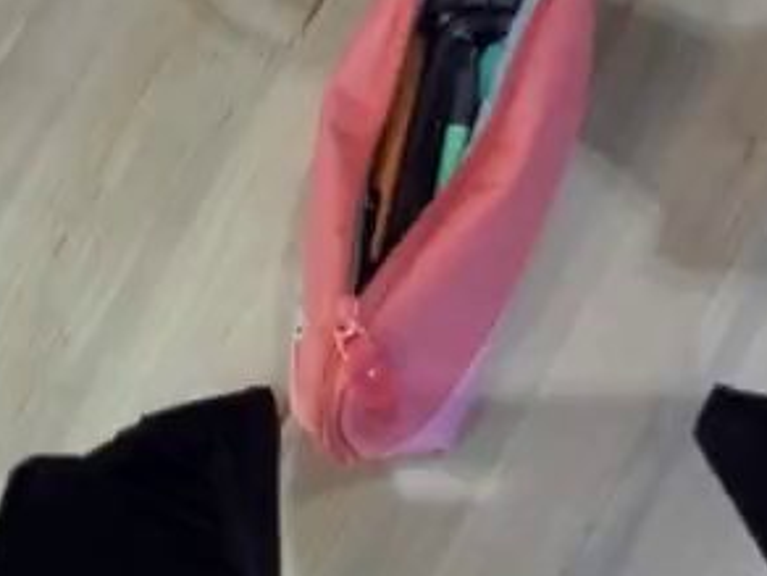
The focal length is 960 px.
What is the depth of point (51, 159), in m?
0.49
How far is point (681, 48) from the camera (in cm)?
43.3
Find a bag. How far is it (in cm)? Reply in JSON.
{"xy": [395, 332], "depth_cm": 35.5}
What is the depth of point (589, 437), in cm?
41.7
